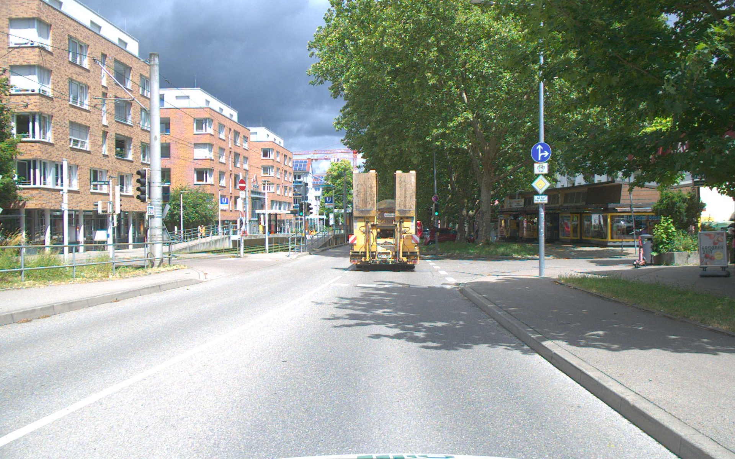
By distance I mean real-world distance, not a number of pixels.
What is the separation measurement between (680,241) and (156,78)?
1898 centimetres

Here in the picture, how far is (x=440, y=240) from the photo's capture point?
48178 mm

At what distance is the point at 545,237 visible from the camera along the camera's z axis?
51.1 meters

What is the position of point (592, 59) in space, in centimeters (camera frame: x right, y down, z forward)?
(288, -209, 815)

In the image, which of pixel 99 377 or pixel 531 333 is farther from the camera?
pixel 531 333

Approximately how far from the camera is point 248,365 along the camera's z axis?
6.95 m

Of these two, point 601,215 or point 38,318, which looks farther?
point 601,215

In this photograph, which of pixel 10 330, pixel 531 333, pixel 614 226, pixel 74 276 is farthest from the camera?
pixel 614 226

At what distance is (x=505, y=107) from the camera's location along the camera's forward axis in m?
32.0

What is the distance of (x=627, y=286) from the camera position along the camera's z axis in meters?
14.4

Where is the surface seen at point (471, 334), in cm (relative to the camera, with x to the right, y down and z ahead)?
(146, 155, 927)

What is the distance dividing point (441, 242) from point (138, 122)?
2714 cm

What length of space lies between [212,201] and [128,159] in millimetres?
21548

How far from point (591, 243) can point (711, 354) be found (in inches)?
1446

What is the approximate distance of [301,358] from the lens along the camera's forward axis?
7.33m

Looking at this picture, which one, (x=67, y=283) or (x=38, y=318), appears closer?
(x=38, y=318)

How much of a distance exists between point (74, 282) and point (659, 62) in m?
13.8

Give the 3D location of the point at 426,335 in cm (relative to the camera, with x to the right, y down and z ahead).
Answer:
(78, 154, 911)

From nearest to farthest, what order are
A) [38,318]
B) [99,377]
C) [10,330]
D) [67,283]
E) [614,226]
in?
[99,377]
[10,330]
[38,318]
[67,283]
[614,226]

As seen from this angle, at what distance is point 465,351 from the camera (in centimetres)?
787

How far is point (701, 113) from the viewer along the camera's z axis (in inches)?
328

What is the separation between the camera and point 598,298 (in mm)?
12225

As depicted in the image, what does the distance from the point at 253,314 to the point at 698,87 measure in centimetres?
767
